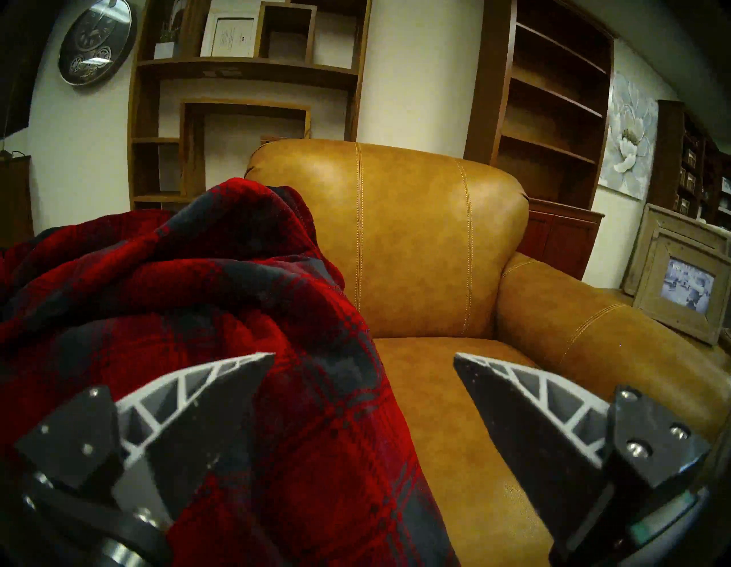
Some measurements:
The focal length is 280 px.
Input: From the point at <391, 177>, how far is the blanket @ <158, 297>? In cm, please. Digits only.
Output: 59.0
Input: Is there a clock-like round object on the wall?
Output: Yes, at the upper left.
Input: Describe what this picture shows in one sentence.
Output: A two-fingered gripper is in front of a tan leather-like armchair or sofa with a red and dark plaid blanket draped over its left side, with wooden shelves against the wall behind.
